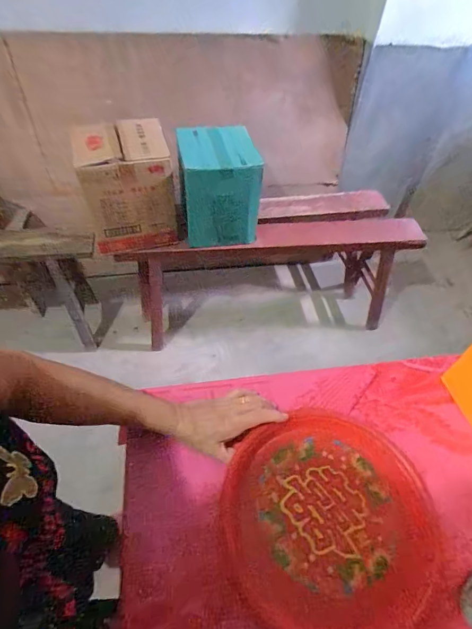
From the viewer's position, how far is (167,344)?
6.164 ft

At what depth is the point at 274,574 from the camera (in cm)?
40.9

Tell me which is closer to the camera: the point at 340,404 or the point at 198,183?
the point at 340,404

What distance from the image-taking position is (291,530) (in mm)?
443

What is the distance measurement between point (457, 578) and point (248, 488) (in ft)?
0.850

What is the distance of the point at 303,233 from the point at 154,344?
953mm

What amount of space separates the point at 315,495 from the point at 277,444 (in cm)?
7.9

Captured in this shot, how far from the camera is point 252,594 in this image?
395mm

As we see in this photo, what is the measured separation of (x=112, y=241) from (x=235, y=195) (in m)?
0.516

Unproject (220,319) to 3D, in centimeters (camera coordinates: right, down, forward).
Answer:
(-8.8, 2.8, 201.8)

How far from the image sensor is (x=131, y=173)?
4.216 feet

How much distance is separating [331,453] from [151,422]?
25.3 centimetres

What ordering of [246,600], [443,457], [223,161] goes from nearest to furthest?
[246,600], [443,457], [223,161]

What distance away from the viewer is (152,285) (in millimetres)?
2053

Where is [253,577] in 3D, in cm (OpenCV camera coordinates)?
(2.0, 29.8, 40.6)

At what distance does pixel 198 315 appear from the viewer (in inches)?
80.01

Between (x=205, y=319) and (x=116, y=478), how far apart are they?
93.2 centimetres

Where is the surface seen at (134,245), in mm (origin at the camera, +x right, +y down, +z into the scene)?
(-408, -277, 1446)

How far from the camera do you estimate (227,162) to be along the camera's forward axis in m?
1.326

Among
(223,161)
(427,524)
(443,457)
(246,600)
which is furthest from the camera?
(223,161)

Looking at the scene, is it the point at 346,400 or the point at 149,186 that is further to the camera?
the point at 149,186

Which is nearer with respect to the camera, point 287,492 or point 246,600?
point 246,600

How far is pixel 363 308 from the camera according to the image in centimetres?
203.8
